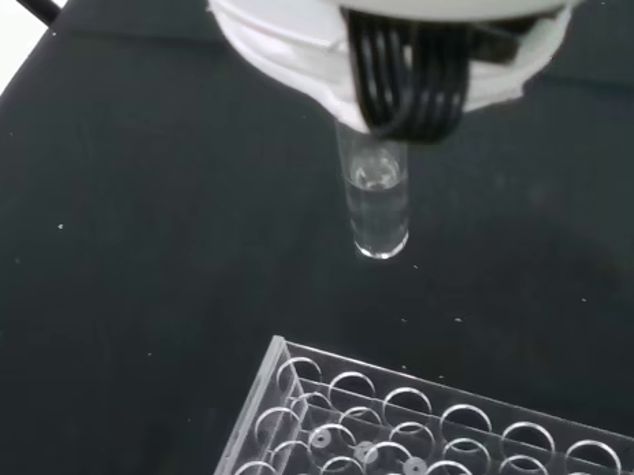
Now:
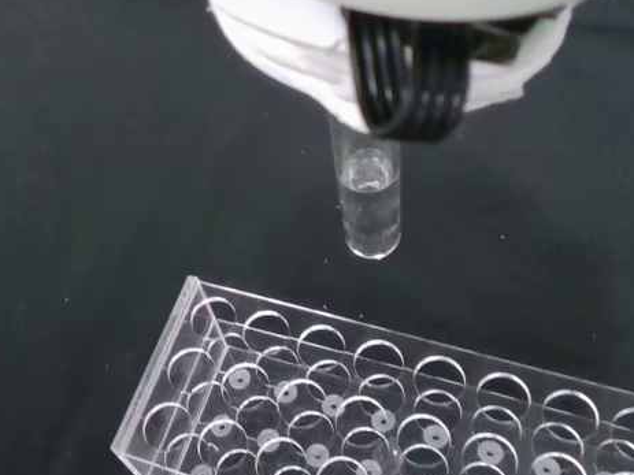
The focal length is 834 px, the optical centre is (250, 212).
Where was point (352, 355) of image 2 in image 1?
[438, 418]
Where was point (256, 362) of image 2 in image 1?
[339, 422]
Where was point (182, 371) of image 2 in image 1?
[266, 430]
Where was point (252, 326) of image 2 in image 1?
[337, 386]
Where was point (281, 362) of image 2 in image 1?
[363, 422]
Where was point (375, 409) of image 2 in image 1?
[459, 474]
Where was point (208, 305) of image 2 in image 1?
[292, 365]
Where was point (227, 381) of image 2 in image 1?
[312, 440]
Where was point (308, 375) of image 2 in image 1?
[391, 437]
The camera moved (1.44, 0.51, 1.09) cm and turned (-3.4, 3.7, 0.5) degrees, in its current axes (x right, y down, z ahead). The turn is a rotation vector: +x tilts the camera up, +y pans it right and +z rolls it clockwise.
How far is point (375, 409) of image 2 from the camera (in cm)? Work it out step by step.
Same point in image 1: (459, 474)
Lens distortion: small
With the camera's turn undone = (459, 474) rotated by (3.4, -3.7, -0.5) degrees = (402, 416)
Disparity in x = 402 − 375 = 27 px
Pixels from centre = 402 − 250 = 152 px
Depth = (focal length × move right − pixels from centre × move ahead) / disparity = (834 × 1.44 − 152 × 1.09) / 27 = (1200.96 − 165.68) / 27 = 1035.28 / 27 = 38.3 cm
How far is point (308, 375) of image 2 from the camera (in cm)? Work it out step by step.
Same point in image 1: (391, 437)
Lens distortion: small
With the camera's turn undone = (391, 437) rotated by (3.4, -3.7, -0.5) degrees = (336, 382)
Disparity in x = 336 − 308 = 28 px
Pixels from centre = 336 − 250 = 86 px
Depth = (focal length × move right − pixels from centre × move ahead) / disparity = (834 × 1.44 − 86 × 1.09) / 28 = (1200.96 − 93.74) / 28 = 1107.22 / 28 = 39.5 cm
